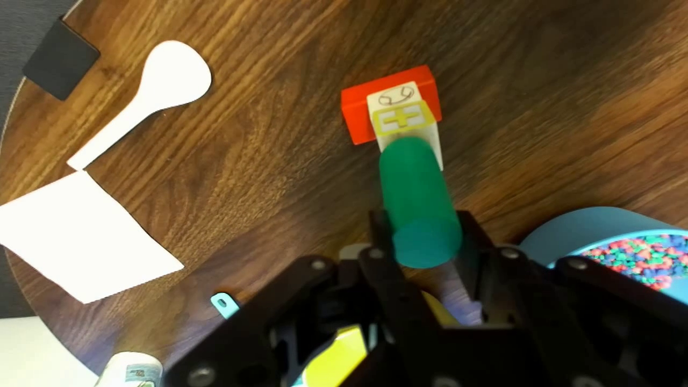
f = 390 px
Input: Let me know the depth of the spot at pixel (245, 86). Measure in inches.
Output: 10.5 in
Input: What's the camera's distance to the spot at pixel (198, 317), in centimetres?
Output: 42.3 cm
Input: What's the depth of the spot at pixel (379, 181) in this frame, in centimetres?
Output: 31.9 cm
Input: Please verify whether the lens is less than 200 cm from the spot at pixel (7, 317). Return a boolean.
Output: True
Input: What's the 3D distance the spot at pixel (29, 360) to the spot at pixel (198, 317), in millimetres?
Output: 1089 mm
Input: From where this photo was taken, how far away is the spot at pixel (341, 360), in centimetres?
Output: 42.3 cm
